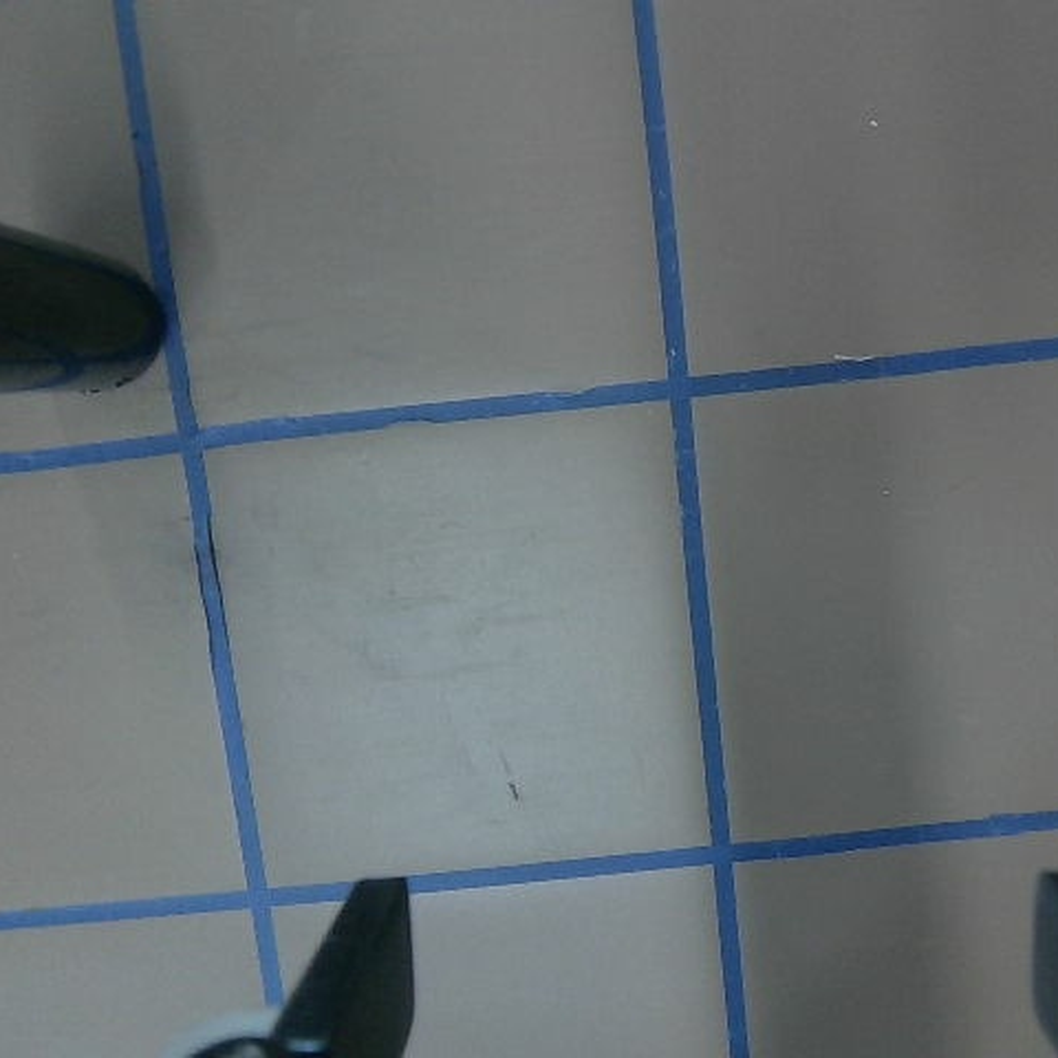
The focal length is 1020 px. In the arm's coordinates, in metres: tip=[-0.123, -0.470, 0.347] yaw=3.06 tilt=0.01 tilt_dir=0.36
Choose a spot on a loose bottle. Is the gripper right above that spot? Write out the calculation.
Loose bottle: at (31, 309)
Going straight down, the gripper lands at: (669, 570)
Offset right in the image ≈ -0.245 m
Offset up in the image ≈ 0.119 m
Image right, in the arm's axes = (cos(yaw), sin(yaw)) = (cos(3.06), sin(3.06)) = (-0.997, 0.082)
Image up, in the arm's axes = (-sin(yaw), cos(yaw)) = (-0.082, -0.997)
Move = offset right × image right + offset up × image up = -0.245 × (-0.997, 0.082) + 0.119 × (-0.082, -0.997) = (0.235, -0.139) m
New position = tip + move = (-0.123, -0.470) + (0.235, -0.139) = (0.112, -0.609) m
Distance to move = √(0.235² + (-0.139)²) = 0.273 m
Lined up (within 0.02 m)? 0.273 ≥ 0.02, so no
